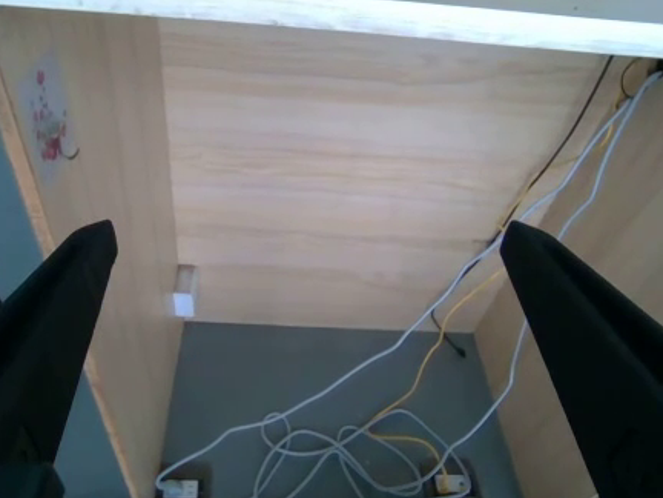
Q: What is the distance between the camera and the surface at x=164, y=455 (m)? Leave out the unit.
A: 1.026
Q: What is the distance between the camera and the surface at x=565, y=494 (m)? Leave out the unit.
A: 0.992
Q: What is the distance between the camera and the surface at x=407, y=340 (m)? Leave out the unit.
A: 1.300
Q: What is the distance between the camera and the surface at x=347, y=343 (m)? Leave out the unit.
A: 1.267
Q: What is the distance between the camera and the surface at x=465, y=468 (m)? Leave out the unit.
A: 1.128
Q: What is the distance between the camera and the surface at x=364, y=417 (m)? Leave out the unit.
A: 1.155
